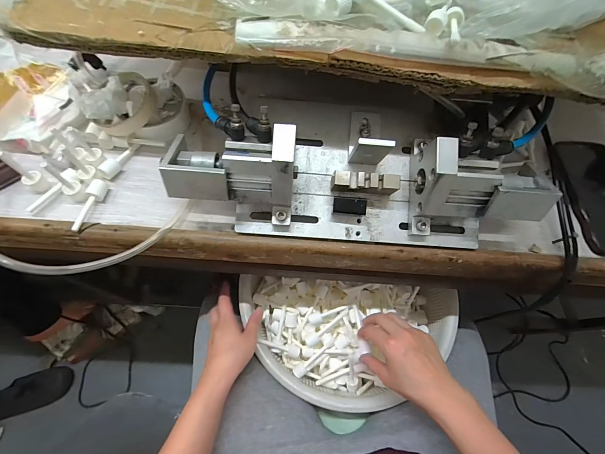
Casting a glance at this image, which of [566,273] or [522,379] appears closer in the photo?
[566,273]

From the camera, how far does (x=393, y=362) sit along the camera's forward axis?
0.361 metres

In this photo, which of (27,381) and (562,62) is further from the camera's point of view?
(27,381)

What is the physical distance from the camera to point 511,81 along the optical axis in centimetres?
27.5

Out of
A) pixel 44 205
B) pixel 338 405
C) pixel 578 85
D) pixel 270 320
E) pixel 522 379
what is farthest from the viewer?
pixel 522 379

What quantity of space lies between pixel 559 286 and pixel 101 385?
117.2cm

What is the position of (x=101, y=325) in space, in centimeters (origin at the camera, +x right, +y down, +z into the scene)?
(-61.5, 30.0, 92.5)

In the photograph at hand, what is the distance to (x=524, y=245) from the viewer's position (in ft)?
1.230

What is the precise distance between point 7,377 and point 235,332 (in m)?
1.036

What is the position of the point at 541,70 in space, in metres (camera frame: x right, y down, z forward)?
(0.207, -0.136, 0.263)

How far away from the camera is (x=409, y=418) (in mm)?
415

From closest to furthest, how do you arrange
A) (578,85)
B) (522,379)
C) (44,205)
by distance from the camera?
(578,85) → (44,205) → (522,379)

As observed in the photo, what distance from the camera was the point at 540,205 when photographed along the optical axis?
0.297 meters

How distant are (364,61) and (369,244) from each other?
0.186 metres

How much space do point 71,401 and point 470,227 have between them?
1142mm

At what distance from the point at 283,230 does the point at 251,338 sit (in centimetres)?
17.2

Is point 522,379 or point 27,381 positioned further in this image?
point 522,379

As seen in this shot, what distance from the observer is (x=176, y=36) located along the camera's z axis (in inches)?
10.82

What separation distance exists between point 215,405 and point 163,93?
0.399m

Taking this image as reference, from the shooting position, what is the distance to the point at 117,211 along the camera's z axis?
1.189 feet

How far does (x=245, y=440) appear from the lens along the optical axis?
36.8 centimetres

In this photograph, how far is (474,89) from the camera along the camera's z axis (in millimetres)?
285

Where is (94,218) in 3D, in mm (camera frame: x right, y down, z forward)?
(-244, -9, 356)
